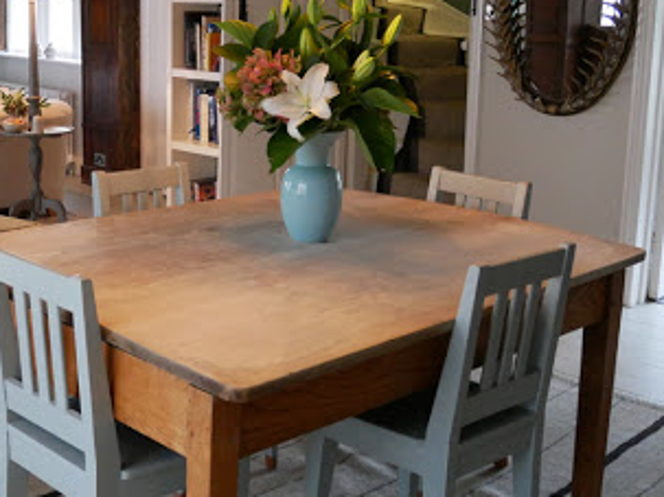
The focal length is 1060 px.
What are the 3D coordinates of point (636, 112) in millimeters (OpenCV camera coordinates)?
(1354, -613, 4900)

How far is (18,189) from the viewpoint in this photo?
628 centimetres

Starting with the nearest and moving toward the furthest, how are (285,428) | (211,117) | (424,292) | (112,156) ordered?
(285,428), (424,292), (211,117), (112,156)

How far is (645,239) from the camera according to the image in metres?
5.11

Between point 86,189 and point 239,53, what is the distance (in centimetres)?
505

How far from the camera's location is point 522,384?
2574mm

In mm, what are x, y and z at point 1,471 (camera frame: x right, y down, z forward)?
(-756, 512, 2402)

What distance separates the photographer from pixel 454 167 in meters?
6.43

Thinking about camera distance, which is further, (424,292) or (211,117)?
(211,117)

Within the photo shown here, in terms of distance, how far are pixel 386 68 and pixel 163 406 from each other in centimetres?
116

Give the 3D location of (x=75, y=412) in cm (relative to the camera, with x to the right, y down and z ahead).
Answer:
(-53, 34, 218)

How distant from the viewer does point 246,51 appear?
8.97ft

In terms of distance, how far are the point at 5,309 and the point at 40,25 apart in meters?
7.31

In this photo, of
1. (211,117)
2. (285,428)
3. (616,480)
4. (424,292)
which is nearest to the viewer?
(285,428)

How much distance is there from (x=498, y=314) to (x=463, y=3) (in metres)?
5.80

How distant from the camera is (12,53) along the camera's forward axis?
30.1ft

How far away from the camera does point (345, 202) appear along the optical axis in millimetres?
3492

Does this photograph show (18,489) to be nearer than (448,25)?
Yes

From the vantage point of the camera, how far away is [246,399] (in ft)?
6.06

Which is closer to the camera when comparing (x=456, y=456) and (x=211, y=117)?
(x=456, y=456)

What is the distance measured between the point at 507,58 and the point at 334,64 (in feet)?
8.68

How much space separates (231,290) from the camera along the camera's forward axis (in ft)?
7.92

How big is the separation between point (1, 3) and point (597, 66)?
6.08m
